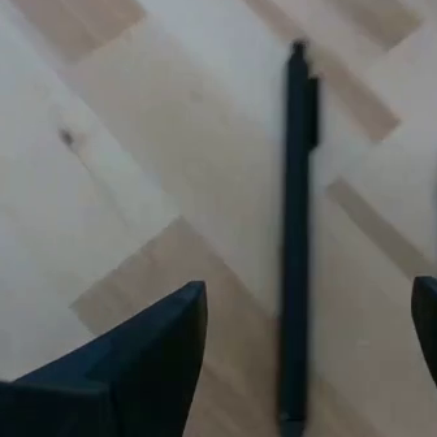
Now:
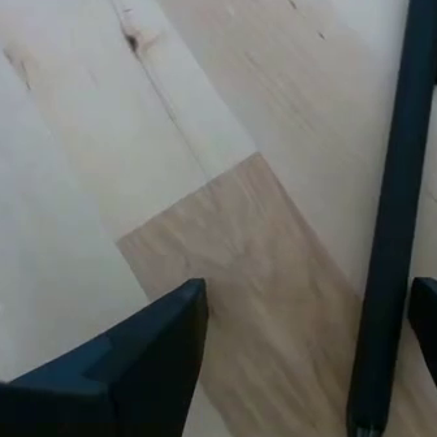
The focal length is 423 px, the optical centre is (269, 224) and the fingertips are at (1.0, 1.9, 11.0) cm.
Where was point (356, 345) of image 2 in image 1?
[277, 354]
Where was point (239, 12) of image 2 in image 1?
[156, 106]
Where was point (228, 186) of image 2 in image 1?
[160, 245]
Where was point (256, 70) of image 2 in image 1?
[173, 151]
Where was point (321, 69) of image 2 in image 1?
[226, 145]
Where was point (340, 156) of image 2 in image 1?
[247, 210]
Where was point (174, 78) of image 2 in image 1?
[106, 163]
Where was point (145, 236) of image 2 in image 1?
[97, 293]
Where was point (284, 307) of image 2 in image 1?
[216, 332]
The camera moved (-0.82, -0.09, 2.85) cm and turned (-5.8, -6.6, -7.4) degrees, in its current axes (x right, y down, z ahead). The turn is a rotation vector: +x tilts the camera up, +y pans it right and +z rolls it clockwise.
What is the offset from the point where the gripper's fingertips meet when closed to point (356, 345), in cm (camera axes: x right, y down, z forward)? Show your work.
Match in image 1: (277, 354)
Lens distortion: small
Corrected for the turn = (277, 354) rotated by (5.8, 6.6, 7.4) degrees = (311, 312)
Disparity in x = 311 - 356 = -45 px
Pixels from centre = 311 - 269 = 42 px
Depth = (focal length · move right - pixels from centre · move ahead) / disparity = (423 · (-0.82) - 42 · 2.85) / (-45) = (-346.86 - 119.7) / (-45) = -466.56 / (-45) = 10.4 cm
Right of the camera = (x - centre x) · depth / focal length = (356 - 269) · 10.4 / 423 = 2.1 cm
Down from the camera = (y - centre y) · depth / focal length = (345 - 224) · 10.4 / 423 = 3.0 cm
From the fingertips = (right, down, depth) - fingertips = (2.1, 3.0, 10.4) - (1.0, 1.9, 11.0) = (1.1, 1.1, -0.6) cm
Between the fingers? yes
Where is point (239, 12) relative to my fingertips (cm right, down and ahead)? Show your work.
Match in image 1: (156, 106)
Lens distortion: small
Corrected for the turn = (156, 106) rotated by (5.8, 6.6, 7.4) degrees = (223, 51)
Disparity in y = 51 - 12 = 39 px
Pixels from centre = 51 - 224 = -173 px
Depth = (focal length · move down - pixels from centre · move ahead) / disparity = (423 · (-0.09) - (-173) · 2.85) / 39 = (-38.07 - (-493.05)) / 39 = 454.98 / 39 = 11.7 cm
Right of the camera = (x - centre x) · depth / focal length = (239 - 269) · 11.7 / 423 = -0.8 cm
Down from the camera = (y - centre y) · depth / focal length = (12 - 224) · 11.7 / 423 = -5.9 cm
From the fingertips = (right, down, depth) - fingertips = (-0.8, -5.9, 11.7) - (1.0, 1.9, 11.0) = (-1.8, -7.8, 0.7) cm
Between the fingers? no
